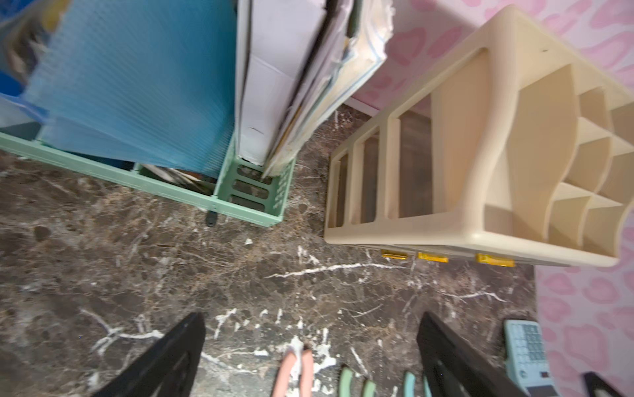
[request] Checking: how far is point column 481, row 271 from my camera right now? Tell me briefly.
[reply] Maybe 51.3 cm.
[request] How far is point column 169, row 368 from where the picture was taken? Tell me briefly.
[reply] Point column 169, row 368 sits about 7.3 cm away.
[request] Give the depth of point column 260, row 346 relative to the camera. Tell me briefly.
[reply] 32.4 cm.
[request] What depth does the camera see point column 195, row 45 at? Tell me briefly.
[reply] 17.5 cm from the camera.
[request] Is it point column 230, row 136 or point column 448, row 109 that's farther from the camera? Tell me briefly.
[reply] My answer is point column 230, row 136.
